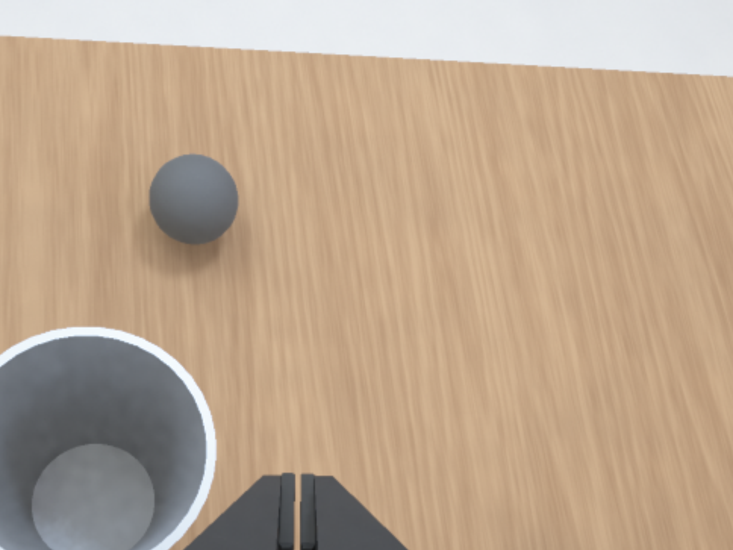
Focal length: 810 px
forward reach from the gripper tips to the cup:
20 cm
pixel 131,331 horizontal side vs hand:
Left
sideways offset of the cup from fingertips:
Left: 10 cm
